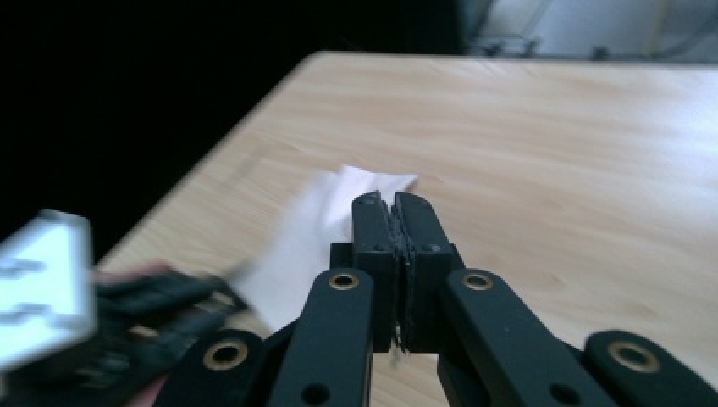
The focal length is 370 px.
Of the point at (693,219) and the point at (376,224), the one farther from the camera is the point at (693,219).
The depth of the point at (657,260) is 232 millimetres.
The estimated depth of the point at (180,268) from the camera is 365 millimetres.
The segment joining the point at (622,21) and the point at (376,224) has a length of 1482 millimetres.
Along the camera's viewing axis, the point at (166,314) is 207 millimetres out.
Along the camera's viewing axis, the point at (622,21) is 1165 millimetres out.
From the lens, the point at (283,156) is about 429 millimetres away.
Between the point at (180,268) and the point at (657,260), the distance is 391 millimetres.
